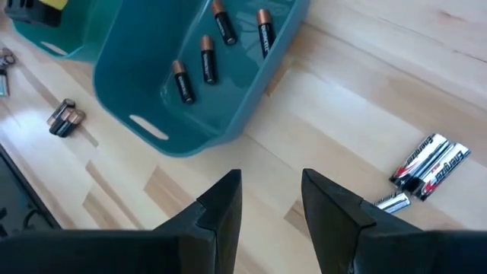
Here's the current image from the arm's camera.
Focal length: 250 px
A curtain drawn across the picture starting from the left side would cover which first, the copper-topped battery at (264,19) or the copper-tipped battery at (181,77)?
The copper-tipped battery.
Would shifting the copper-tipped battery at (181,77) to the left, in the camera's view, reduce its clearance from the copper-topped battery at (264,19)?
No.
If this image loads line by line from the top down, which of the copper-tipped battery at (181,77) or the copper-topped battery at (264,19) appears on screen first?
The copper-topped battery.
